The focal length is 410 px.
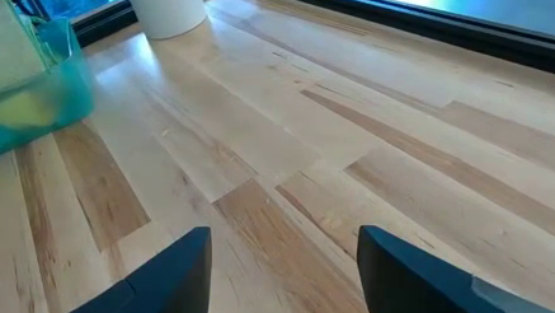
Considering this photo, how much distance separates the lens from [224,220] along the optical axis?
0.293 m

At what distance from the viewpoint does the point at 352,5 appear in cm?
51.0

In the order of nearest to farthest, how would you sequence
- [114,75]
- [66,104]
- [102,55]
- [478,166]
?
[478,166]
[66,104]
[114,75]
[102,55]

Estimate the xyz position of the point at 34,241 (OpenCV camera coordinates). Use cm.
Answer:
(-19.7, 6.8, 31.7)

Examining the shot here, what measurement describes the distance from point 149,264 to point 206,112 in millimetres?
340

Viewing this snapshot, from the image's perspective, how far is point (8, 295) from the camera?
278 mm

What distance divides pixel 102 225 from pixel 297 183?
0.514 feet

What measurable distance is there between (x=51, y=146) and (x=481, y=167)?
1.324ft

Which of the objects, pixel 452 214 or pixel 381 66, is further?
pixel 381 66

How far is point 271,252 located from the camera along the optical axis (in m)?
0.263

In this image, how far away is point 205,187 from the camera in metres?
0.324

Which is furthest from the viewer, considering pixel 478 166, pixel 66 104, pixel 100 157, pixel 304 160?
pixel 66 104

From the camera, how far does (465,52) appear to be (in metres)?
0.393

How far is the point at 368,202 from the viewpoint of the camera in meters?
0.278

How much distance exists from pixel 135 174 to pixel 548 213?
0.303 m

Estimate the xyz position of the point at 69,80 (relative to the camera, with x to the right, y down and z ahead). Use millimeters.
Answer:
(-227, -82, 436)

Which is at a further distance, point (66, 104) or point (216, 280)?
point (66, 104)

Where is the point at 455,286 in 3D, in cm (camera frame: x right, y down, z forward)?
(3.0, 2.2, 7.2)

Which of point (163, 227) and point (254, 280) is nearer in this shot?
point (254, 280)

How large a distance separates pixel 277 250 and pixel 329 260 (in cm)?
3.4

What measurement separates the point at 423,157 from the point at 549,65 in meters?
0.141

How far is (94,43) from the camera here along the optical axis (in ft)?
2.105

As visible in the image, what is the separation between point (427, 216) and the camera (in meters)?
0.260
